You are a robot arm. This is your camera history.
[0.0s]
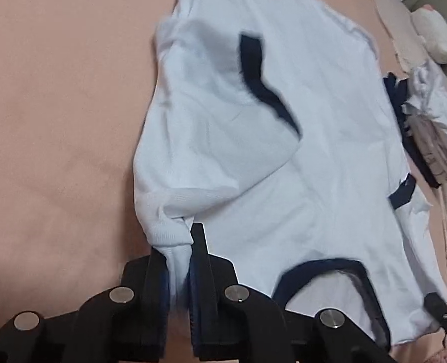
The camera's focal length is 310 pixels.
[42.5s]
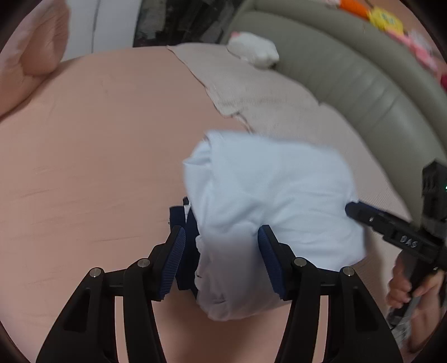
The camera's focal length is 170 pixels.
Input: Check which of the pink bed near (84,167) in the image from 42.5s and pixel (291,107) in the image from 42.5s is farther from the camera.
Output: Pixel (291,107) in the image from 42.5s.
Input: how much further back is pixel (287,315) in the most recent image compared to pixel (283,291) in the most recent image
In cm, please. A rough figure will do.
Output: 13 cm.
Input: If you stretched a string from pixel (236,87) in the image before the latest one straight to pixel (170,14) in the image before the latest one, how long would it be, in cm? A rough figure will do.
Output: 8 cm.
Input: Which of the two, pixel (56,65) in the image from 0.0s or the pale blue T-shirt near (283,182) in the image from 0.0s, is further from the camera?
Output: The pale blue T-shirt near (283,182) in the image from 0.0s.
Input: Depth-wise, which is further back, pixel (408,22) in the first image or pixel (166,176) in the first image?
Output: Pixel (408,22) in the first image.
